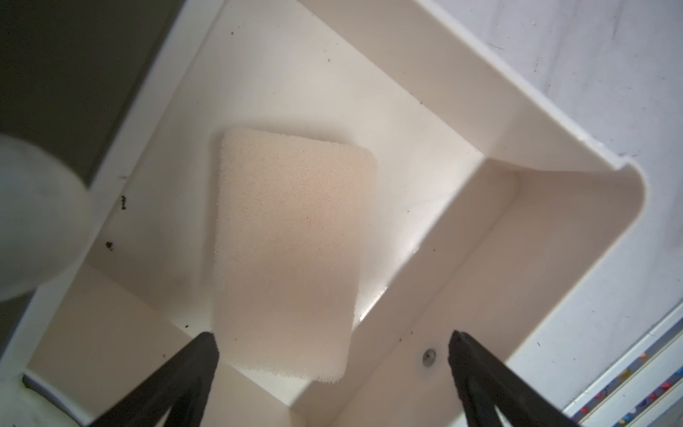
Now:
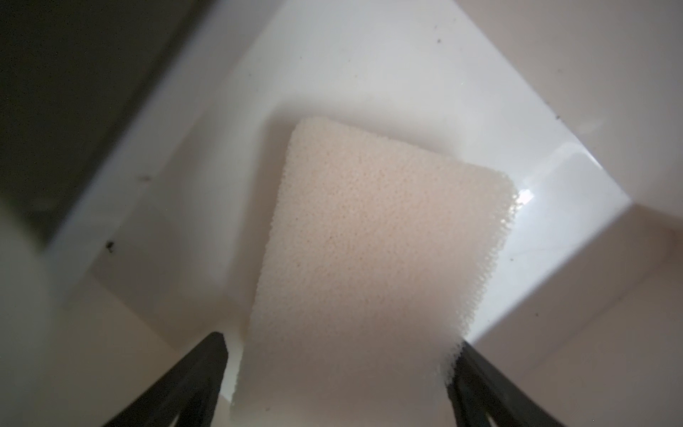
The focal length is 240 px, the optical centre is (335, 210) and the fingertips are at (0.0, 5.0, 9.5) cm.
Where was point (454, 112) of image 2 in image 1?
[347, 109]
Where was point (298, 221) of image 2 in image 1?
[236, 199]
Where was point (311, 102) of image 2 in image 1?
[245, 117]
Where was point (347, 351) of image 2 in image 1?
[284, 286]
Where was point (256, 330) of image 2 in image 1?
[218, 281]
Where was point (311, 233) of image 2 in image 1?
[246, 207]
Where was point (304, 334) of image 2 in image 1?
[252, 278]
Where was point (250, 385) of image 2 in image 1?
[221, 324]
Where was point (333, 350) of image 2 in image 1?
[274, 286]
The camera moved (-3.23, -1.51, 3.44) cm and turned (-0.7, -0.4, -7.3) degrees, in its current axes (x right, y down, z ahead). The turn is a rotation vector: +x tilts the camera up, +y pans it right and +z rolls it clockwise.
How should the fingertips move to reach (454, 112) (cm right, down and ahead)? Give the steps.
Same point in image 1: (347, 109)
Lens distortion: small
Corrected for the turn = (347, 109) rotated by (0.7, 0.4, 7.3) degrees = (362, 108)
Parallax in x = 362 − 454 = -92 px
Pixels from centre = 362 − 335 = 27 px
Depth = (focal length × move right − pixels from centre × move ahead) / parallax = (240 × (-3.23) − 27 × 3.44) / (-92) = (-775.2 − 92.88) / (-92) = -868.08 / (-92) = 9.4 cm
Right of the camera ≈ 4.7 cm
Down from the camera ≈ -3.6 cm
Offset = (right, down, depth) − fingertips = (4.7, -3.6, 9.4) − (0.0, 5.0, 9.5) = (4.7, -8.6, -0.1) cm
Between the fingers? no
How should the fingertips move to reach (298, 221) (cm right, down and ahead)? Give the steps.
Same point in image 1: (236, 199)
Lens distortion: small
Corrected for the turn = (236, 199) rotated by (0.7, 0.4, 7.3) degrees = (240, 184)
Parallax in x = 240 − 298 = -58 px
Pixels from centre = 240 − 335 = -95 px
Depth = (focal length × move right − pixels from centre × move ahead) / parallax = (240 × (-3.23) − (-95) × 3.44) / (-58) = (-775.2 − (-326.8)) / (-58) = -448.4 / (-58) = 7.7 cm
Right of the camera = (x − centre x) × depth / focal length = (298 − 335) × 7.7 / 240 = -1.2 cm
Down from the camera = (y − centre y) × depth / focal length = (221 − 210) × 7.7 / 240 = 0.4 cm
Offset = (right, down, depth) − fingertips = (-1.2, 0.4, 7.7) − (0.0, 5.0, 9.5) = (-1.2, -4.6, -1.8) cm
Between the fingers? no
